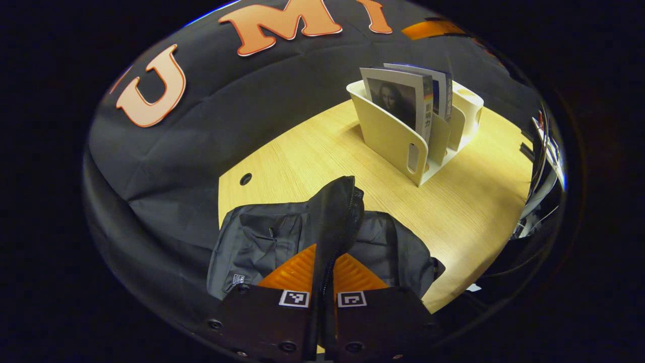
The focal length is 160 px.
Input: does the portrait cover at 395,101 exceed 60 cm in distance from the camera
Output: no
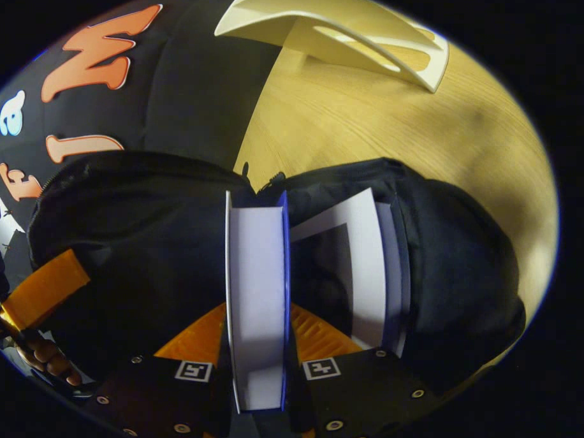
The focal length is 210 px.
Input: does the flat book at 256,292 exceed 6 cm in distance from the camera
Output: yes
